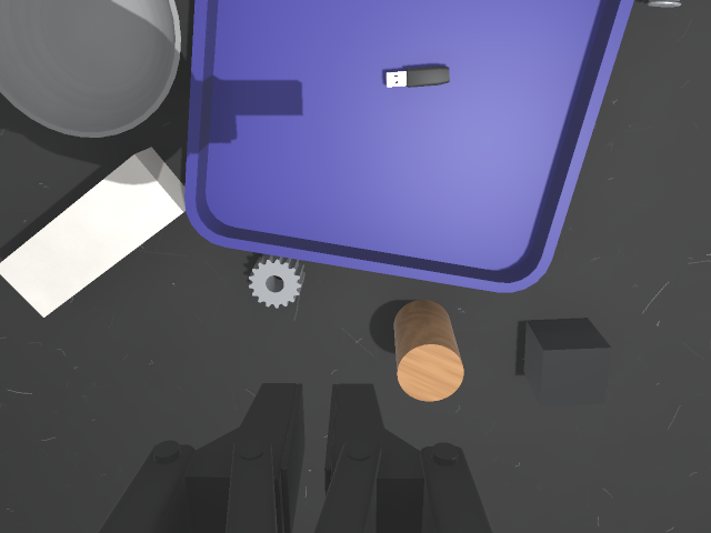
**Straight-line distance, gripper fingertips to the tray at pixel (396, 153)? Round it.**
10 inches

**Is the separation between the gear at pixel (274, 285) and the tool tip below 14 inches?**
yep

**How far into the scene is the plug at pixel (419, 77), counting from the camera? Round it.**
13 inches

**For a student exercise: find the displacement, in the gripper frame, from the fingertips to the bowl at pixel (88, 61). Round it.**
left: 6 inches, up: 3 inches and forward: 10 inches

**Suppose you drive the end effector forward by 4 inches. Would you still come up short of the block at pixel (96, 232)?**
yep

